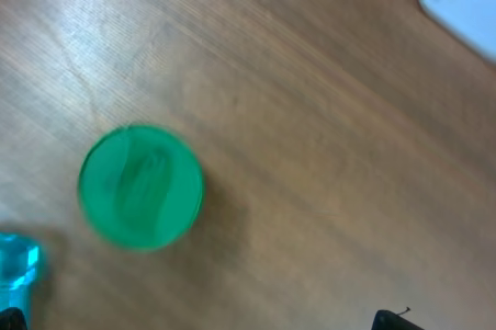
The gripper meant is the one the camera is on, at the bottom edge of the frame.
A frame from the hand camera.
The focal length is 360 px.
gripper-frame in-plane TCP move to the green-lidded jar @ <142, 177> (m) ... 0.03 left / 0.00 up
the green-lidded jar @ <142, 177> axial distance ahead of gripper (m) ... 0.10
